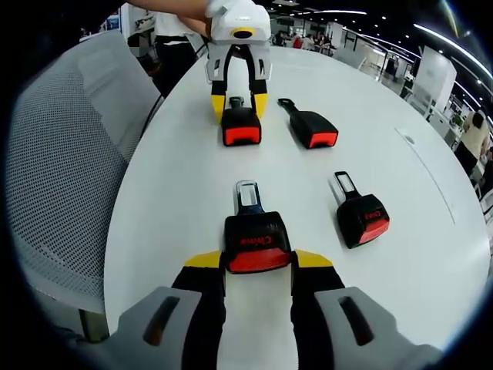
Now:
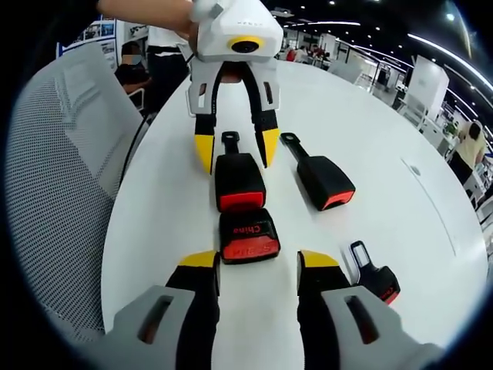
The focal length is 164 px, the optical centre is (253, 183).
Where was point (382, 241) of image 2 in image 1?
[369, 182]
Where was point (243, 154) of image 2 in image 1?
[245, 108]
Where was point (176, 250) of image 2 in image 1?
[187, 173]
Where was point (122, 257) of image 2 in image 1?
[140, 185]
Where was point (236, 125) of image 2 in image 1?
[241, 92]
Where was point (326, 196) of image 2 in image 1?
[311, 133]
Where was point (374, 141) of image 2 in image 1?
[368, 112]
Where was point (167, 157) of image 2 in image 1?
[183, 117]
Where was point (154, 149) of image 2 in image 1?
[171, 113]
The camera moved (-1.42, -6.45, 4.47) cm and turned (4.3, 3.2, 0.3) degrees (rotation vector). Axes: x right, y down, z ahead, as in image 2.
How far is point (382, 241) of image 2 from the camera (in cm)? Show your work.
Match in image 1: (369, 182)
Lens distortion: too large to triangulate
Depth ≈ 15.6 cm
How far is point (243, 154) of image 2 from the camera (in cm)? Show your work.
Match in image 1: (245, 108)
Lens distortion: too large to triangulate
Depth ≈ 20.3 cm
